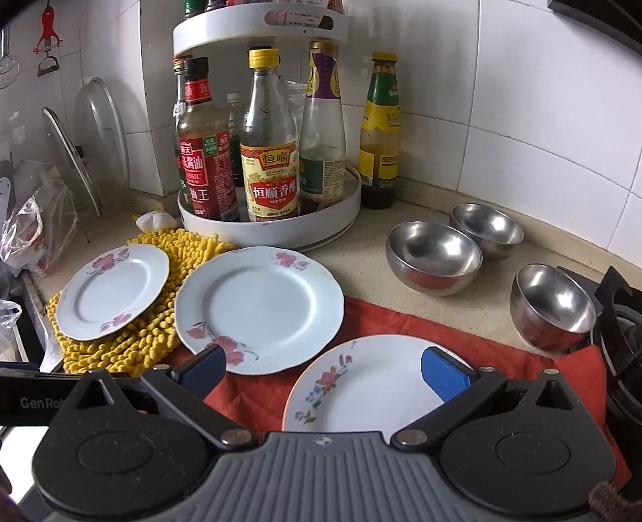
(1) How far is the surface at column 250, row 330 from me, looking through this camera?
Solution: approx. 28.0 centimeters
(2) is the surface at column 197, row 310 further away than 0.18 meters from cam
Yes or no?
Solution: yes
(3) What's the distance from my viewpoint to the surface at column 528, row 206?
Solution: approx. 40.3 centimeters
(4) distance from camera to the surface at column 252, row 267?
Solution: approx. 34.2 centimeters
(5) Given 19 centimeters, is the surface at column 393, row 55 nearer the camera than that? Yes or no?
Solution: no
